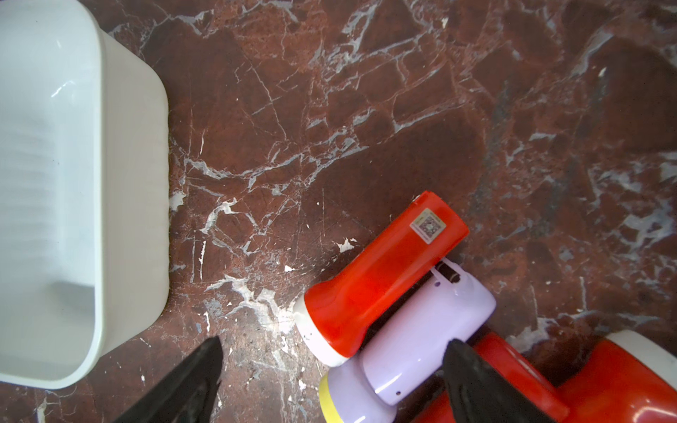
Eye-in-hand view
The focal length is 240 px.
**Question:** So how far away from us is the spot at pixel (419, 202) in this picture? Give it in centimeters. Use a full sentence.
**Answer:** The distance from the camera to the spot at pixel (419, 202) comes out to 15 cm.

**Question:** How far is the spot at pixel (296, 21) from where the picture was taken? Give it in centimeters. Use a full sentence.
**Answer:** The camera sees the spot at pixel (296, 21) at a depth of 19 cm.

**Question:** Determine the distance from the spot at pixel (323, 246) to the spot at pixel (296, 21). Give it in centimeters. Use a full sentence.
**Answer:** Measured in 3D, the distance from the spot at pixel (323, 246) to the spot at pixel (296, 21) is 17 cm.

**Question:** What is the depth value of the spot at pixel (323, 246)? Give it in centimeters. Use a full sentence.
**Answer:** The range from the camera to the spot at pixel (323, 246) is 19 cm.

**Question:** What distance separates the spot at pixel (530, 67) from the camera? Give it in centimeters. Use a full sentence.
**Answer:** The range from the camera to the spot at pixel (530, 67) is 16 cm.

